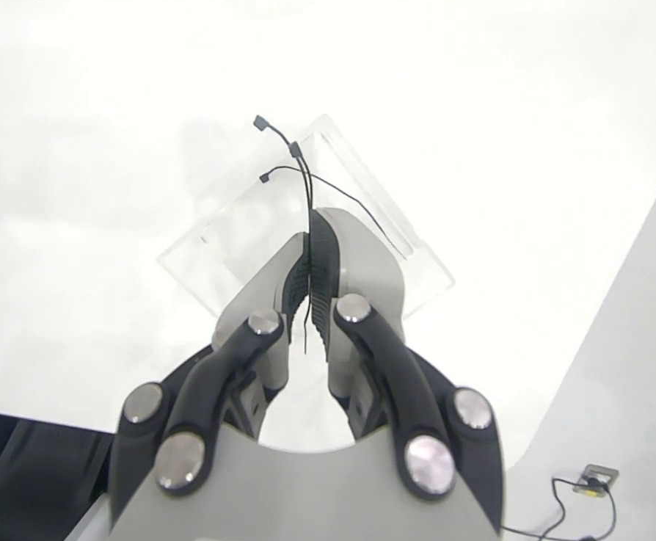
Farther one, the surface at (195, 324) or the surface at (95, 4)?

surface at (195, 324)

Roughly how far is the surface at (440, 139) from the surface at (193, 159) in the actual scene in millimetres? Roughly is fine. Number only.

129

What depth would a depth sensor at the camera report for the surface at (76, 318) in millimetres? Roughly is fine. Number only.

185

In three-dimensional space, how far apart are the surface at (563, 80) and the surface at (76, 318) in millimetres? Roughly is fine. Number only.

293

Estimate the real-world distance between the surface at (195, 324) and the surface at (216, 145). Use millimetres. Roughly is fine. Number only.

104

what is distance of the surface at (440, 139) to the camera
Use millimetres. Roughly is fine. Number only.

167

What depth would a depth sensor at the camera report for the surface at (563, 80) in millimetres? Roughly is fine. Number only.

162

